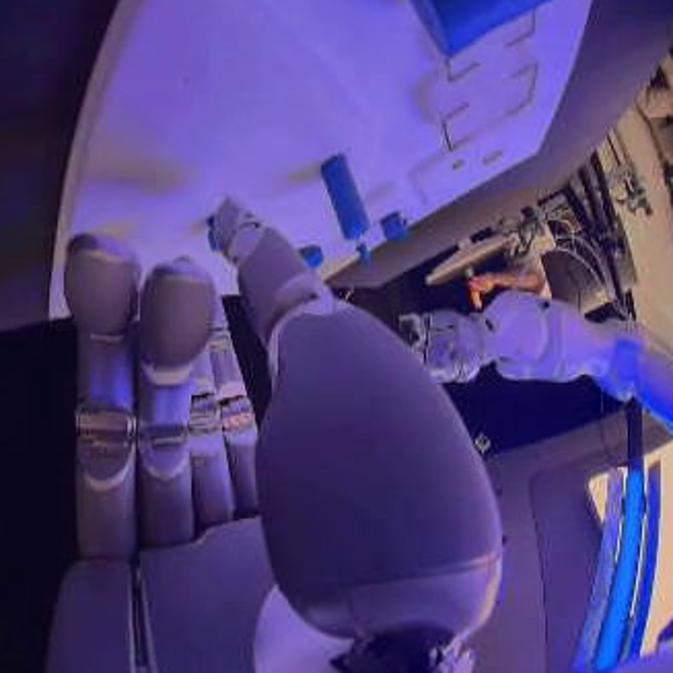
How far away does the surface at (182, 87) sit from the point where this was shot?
about 6.8 cm
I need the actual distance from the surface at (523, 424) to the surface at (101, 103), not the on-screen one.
about 334.3 cm
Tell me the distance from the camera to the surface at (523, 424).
about 256.2 cm
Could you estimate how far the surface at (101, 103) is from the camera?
about 5.3 cm
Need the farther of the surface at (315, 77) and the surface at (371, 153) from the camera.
the surface at (371, 153)
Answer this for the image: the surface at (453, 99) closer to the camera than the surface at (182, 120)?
no
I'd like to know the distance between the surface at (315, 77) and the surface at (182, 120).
about 5.7 cm
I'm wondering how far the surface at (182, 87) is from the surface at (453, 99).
about 13.6 cm
